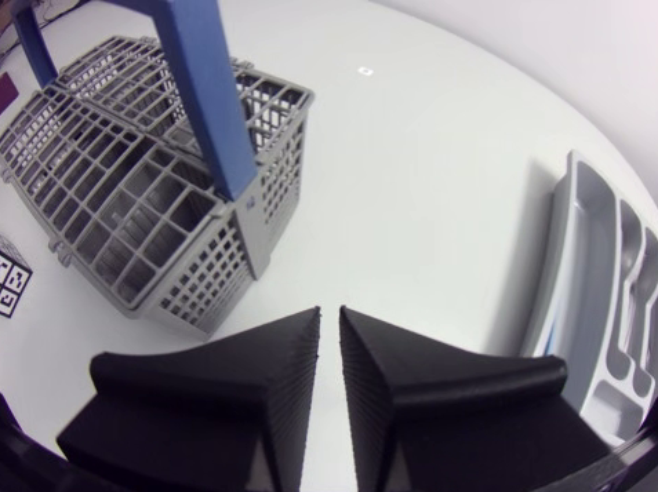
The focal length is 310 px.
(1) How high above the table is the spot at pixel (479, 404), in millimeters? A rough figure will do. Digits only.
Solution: 191
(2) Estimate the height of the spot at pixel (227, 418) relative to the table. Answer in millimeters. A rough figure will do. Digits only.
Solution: 185
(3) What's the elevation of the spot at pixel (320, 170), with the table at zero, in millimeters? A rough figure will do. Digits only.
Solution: 0
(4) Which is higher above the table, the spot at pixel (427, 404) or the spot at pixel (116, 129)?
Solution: spot at pixel (427, 404)
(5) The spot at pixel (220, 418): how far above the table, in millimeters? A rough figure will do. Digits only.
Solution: 184
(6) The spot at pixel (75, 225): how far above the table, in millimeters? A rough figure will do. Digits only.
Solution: 117
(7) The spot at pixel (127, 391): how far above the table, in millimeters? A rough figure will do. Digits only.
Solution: 186
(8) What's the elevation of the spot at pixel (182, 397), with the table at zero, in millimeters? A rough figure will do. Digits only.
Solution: 187
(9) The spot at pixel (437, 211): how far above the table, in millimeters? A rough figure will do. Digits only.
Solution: 0
